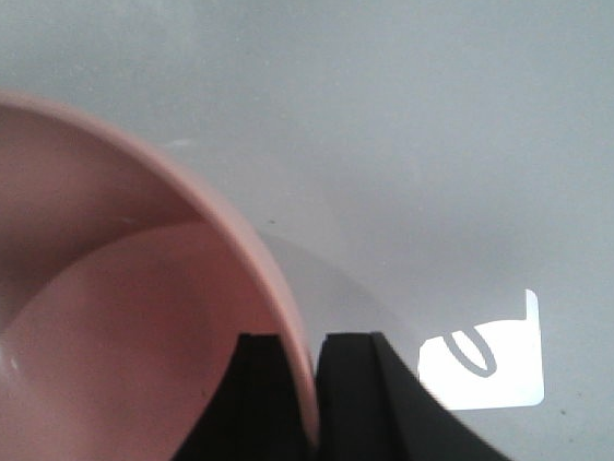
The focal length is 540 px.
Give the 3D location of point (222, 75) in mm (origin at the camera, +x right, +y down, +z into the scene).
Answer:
(-27, -49, 170)

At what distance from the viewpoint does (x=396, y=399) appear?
0.278ft

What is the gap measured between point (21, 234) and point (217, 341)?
61 mm

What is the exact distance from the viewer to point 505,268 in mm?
171

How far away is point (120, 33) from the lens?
0.173 meters

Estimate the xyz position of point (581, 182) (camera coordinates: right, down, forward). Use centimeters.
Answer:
(8.4, -1.5, 16.7)

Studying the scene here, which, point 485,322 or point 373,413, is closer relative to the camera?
point 373,413

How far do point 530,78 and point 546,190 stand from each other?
0.035 meters

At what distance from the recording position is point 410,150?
17.0 centimetres

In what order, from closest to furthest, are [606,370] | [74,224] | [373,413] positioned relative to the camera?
[373,413], [74,224], [606,370]

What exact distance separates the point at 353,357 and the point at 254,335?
20mm

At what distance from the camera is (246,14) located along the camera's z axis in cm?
17.0

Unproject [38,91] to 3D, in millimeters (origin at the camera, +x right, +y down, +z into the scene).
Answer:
(-88, -46, 178)

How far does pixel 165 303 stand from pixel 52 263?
0.035m

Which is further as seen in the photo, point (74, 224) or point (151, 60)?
point (151, 60)

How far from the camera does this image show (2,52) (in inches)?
7.05

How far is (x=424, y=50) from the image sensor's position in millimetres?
168

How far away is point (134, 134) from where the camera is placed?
0.170 meters

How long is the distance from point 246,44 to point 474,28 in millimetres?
71

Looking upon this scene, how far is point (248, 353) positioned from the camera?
0.101m

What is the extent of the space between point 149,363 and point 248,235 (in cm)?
4.8

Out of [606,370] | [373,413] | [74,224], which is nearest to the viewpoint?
[373,413]

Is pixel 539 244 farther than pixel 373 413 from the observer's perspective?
Yes
